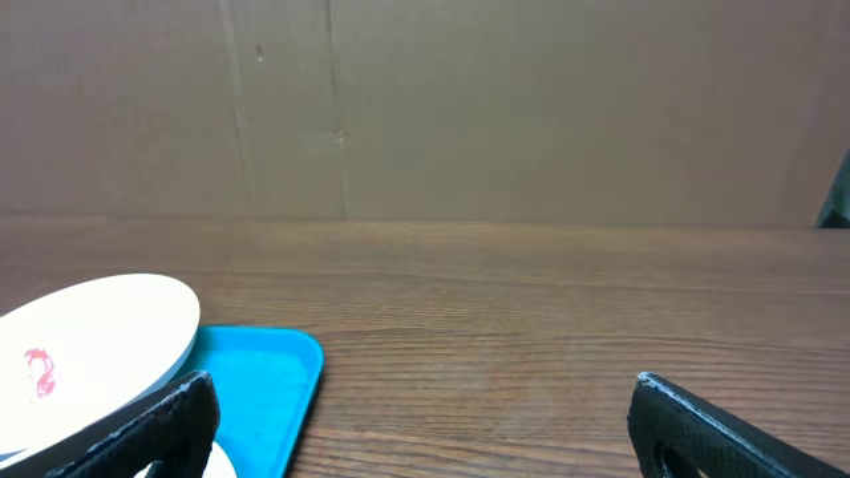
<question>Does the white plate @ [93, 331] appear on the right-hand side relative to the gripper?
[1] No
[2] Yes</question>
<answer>1</answer>
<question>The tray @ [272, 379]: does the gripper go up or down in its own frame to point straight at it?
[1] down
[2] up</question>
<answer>1</answer>
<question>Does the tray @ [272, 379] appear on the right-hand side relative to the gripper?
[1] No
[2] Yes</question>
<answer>1</answer>
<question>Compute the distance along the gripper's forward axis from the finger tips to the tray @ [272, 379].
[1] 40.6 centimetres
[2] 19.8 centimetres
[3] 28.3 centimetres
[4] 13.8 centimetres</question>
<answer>2</answer>
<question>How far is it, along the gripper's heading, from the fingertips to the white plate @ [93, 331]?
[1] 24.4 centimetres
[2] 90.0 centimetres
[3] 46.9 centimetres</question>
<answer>1</answer>
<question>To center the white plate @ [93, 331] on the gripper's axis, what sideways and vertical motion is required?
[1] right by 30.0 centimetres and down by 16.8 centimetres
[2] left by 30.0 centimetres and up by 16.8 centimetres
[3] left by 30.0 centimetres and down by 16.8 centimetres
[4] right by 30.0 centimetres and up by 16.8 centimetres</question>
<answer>3</answer>
